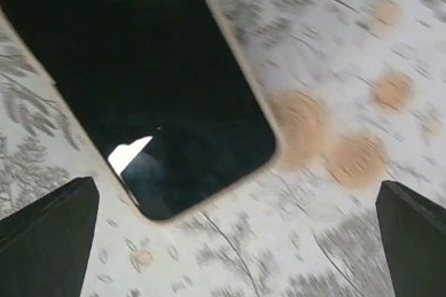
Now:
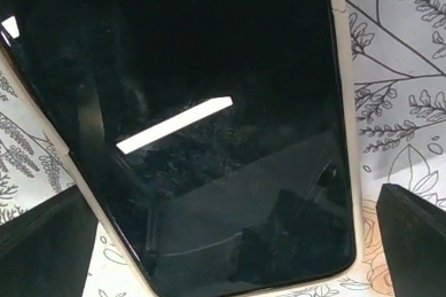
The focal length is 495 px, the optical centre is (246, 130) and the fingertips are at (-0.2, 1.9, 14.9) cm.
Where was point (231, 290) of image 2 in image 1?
[197, 197]
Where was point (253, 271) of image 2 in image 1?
[207, 173]
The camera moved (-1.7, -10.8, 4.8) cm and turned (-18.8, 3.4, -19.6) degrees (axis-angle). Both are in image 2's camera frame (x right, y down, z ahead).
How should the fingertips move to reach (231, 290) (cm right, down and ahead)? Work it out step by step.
Same point in image 1: (197, 197)
Lens distortion: small
Without the rotation = (197, 197) rotated by (18.8, -3.4, 19.6) degrees = (174, 10)
Shift in y = 10 − 290 = -280 px
Pixels from centre = 10 − 130 = -120 px
Depth = (focal length × move down − pixels from centre × move ahead) / shift = (495 × (-10.8) − (-120) × 4.8) / (-280) = (-5346 − (-576)) / (-280) = -4770 / (-280) = 17.0 cm
Right of the camera = (x − centre x) × depth / focal length = (231 − 246) × 17.0 / 495 = -0.5 cm
Down from the camera = (y − centre y) × depth / focal length = (290 − 130) × 17.0 / 495 = 5.5 cm
From the fingertips = (right, down, depth) − fingertips = (-0.5, 5.5, 17.0) − (-0.2, 1.9, 14.9) = (-0.3, 3.6, 2.1) cm
Between the fingers? no
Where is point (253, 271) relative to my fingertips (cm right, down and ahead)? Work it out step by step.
Same point in image 1: (207, 173)
Lens distortion: small
Without the rotation = (207, 173) rotated by (18.8, -3.4, 19.6) degrees = (192, -11)
Shift in y = -11 − 271 = -282 px
Pixels from centre = -11 − 130 = -141 px
Depth = (focal length × move down − pixels from centre × move ahead) / shift = (495 × (-10.8) − (-141) × 4.8) / (-282) = (-5346 − (-676.8)) / (-282) = -4669.2 / (-282) = 16.6 cm
Right of the camera = (x − centre x) × depth / focal length = (253 − 246) × 16.6 / 495 = 0.2 cm
Down from the camera = (y − centre y) × depth / focal length = (271 − 130) × 16.6 / 495 = 4.7 cm
From the fingertips = (right, down, depth) − fingertips = (0.2, 4.7, 16.6) − (-0.2, 1.9, 14.9) = (0.4, 2.8, 1.7) cm
Between the fingers? no
